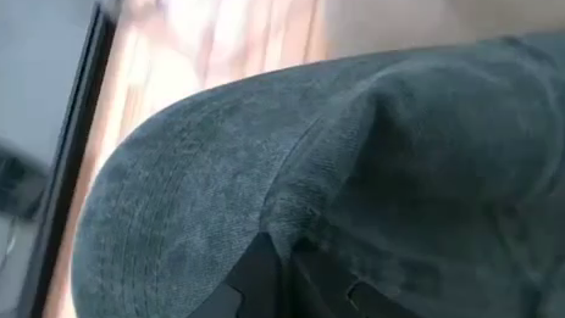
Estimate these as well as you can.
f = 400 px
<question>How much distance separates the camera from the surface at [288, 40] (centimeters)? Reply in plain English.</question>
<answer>In this image, the depth of the surface at [288, 40] is roughly 34.6 cm.</answer>
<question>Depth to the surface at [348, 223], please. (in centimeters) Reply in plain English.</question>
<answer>The z-distance from the camera to the surface at [348, 223] is 12.4 cm.</answer>
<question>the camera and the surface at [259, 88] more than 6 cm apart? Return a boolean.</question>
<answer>true</answer>
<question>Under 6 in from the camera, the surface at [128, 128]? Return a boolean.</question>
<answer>false</answer>
